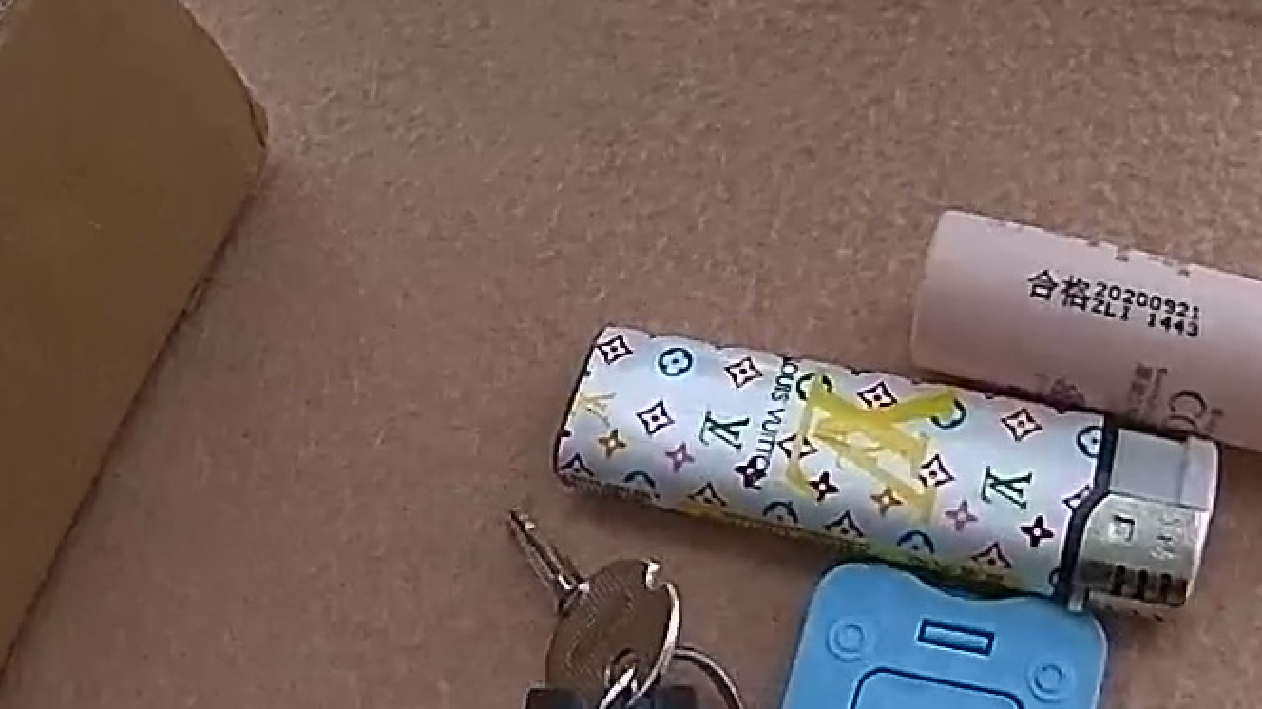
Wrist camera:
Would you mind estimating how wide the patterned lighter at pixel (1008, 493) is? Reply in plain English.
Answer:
I'd estimate 2.2cm.
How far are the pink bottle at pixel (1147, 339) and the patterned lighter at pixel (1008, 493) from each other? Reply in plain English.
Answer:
Roughly 2.4cm.
